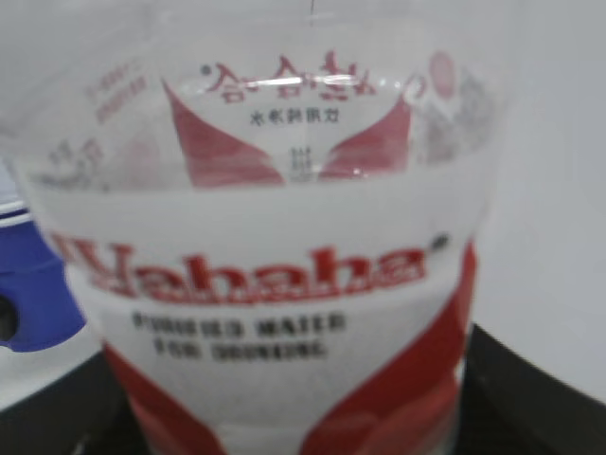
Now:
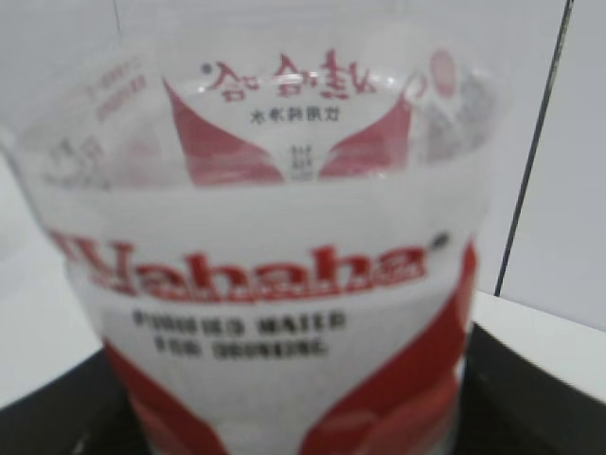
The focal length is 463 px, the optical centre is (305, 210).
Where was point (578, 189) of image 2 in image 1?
out of view
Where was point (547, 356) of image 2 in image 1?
out of view
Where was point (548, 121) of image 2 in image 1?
out of view
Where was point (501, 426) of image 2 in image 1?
on the gripper
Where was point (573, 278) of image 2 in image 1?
out of view
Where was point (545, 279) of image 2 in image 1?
out of view
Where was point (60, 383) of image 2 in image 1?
on the gripper
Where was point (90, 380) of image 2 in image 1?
on the gripper
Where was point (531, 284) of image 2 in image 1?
out of view
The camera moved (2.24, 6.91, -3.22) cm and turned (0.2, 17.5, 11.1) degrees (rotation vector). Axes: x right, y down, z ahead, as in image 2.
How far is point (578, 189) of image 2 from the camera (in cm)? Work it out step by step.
Match in image 1: out of view, so can't triangulate
Depth ≈ 30.3 cm
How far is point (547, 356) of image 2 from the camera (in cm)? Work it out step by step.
Match in image 1: out of view, so can't triangulate
Depth ≈ 30.8 cm
